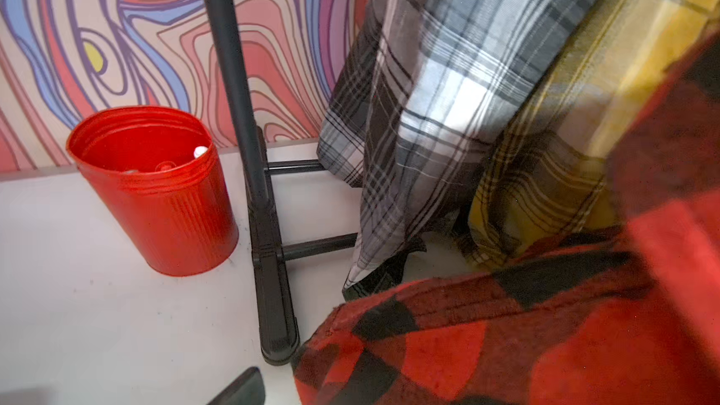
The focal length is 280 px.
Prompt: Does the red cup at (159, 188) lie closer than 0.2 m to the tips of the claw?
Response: No

